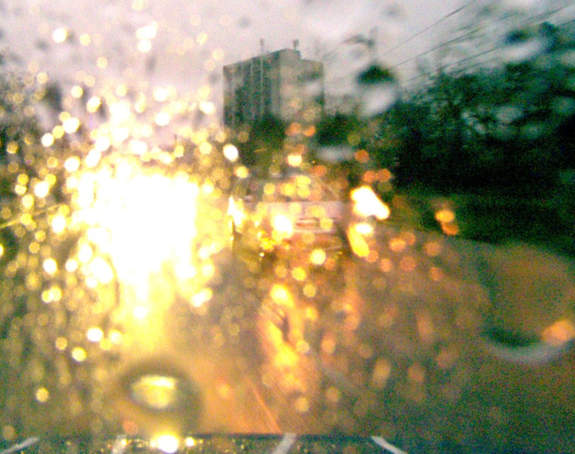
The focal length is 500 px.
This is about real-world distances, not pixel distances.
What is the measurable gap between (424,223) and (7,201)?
73.5 feet

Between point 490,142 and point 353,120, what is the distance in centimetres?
2256

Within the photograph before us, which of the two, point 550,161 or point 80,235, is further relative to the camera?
point 550,161

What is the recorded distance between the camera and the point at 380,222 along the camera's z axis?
16850 mm

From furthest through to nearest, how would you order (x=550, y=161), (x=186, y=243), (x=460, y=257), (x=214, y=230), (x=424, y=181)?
1. (x=424, y=181)
2. (x=550, y=161)
3. (x=214, y=230)
4. (x=186, y=243)
5. (x=460, y=257)

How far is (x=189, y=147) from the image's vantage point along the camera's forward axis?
5957 centimetres

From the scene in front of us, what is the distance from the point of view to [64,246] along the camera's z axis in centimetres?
1164

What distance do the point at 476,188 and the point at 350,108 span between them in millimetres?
13750

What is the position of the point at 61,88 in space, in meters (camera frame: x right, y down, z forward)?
(-15.39, -9.57, 31.43)

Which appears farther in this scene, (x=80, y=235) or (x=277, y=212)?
(x=80, y=235)

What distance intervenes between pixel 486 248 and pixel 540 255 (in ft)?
4.26

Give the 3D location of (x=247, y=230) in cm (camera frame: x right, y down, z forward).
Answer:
(-87, 8, 1065)

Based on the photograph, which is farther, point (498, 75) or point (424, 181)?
point (424, 181)

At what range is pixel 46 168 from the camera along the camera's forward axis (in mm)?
51022

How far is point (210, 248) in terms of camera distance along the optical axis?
1170 centimetres

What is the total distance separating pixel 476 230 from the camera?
1382cm

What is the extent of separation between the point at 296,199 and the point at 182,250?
9.78 ft

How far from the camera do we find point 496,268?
10123 mm

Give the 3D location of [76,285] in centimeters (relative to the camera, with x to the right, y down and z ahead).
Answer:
(-329, 97, 747)

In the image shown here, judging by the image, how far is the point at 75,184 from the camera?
5478 centimetres

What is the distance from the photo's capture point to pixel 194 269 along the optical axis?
29.7 feet

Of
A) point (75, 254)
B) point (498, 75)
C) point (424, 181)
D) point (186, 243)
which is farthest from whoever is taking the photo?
point (424, 181)

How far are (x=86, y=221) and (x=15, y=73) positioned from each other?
48.9ft
